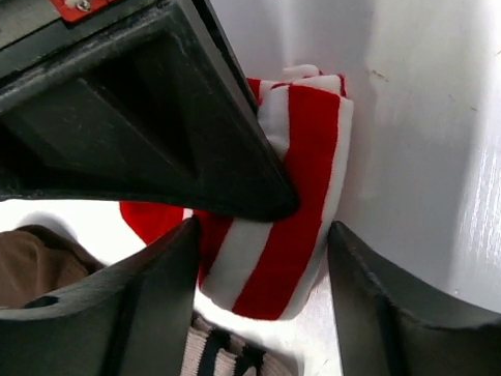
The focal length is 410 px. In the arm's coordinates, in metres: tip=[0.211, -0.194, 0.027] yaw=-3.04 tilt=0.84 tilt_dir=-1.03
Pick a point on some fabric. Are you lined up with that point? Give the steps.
Fabric: pixel (259, 267)
Where the gripper would land, going straight down: (263, 227)
Offset right in the image ≈ 0.006 m
Offset up in the image ≈ -0.010 m
Image right, in the arm's axes = (cos(yaw), sin(yaw)) = (cos(-3.04), sin(-3.04)) = (-0.995, -0.101)
Image up, in the arm's axes = (-sin(yaw), cos(yaw)) = (0.101, -0.995)
Move = offset right * image right + offset up * image up = 0.006 * (-0.995, -0.101) + (-0.010) * (0.101, -0.995) = (-0.007, 0.009) m
New position = tip + move = (0.211, -0.194) + (-0.007, 0.009) = (0.204, -0.185) m
Distance to move = sqrt((-0.007)^2 + 0.009^2) = 0.011 m
Lined up (within 0.02 m)? 0.011 < 0.02, so yes
